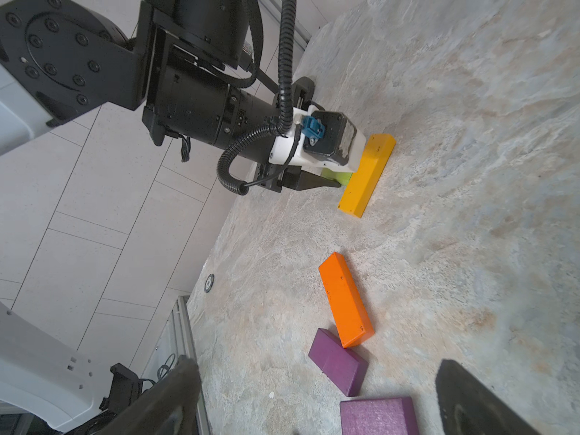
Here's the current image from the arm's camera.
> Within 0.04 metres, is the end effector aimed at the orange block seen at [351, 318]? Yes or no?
no
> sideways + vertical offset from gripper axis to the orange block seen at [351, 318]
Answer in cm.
3.0 centimetres to the right; 8.4 centimetres down
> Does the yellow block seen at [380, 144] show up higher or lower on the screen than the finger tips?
higher
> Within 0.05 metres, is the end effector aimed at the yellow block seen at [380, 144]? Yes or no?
no
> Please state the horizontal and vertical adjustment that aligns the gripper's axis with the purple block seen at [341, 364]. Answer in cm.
2.1 centimetres to the right; 11.3 centimetres down
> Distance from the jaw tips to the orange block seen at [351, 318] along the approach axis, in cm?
approximately 10.9 centimetres
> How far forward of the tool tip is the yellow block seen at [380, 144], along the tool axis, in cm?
approximately 23.0 centimetres
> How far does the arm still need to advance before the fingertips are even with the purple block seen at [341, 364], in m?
approximately 0.086 metres
